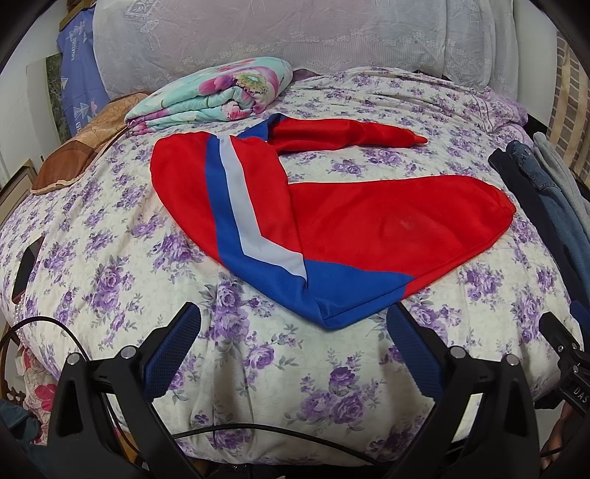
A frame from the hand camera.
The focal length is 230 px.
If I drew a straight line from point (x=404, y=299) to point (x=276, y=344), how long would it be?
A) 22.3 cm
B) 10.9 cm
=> B
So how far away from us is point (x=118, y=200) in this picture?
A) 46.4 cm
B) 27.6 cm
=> B
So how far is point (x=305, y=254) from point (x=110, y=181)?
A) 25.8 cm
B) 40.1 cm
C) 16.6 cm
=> B
